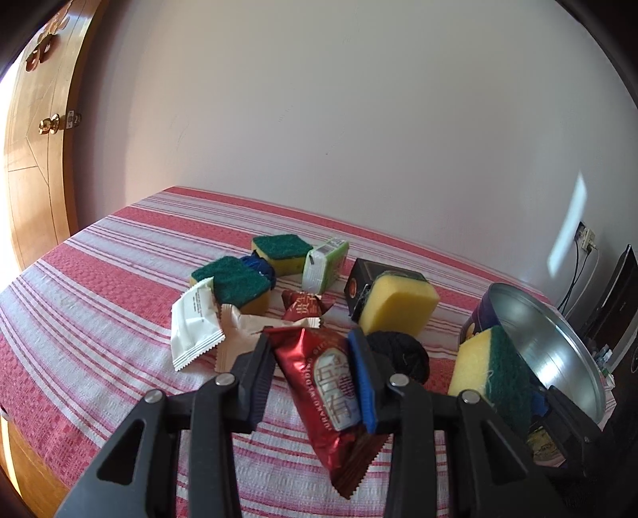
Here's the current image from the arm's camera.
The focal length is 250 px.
**Question:** What's the range from the camera to the spot at [177, 320]? (in cm) No need to be exact. Format: JSON
**Answer:** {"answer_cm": 17}

**Question:** Camera-to-spot at [366, 171] range? (in cm) No need to be exact. Format: JSON
**Answer:** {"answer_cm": 49}

**Question:** In terms of distance from the camera, does the spot at [437, 198] exceed the spot at [300, 71]? Format: JSON
**Answer:** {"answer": true}

